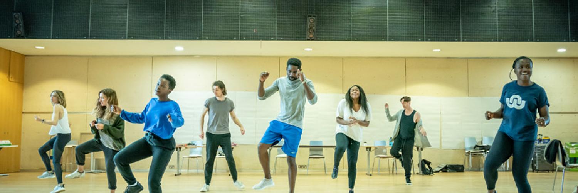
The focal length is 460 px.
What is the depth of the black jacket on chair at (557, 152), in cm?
525.4
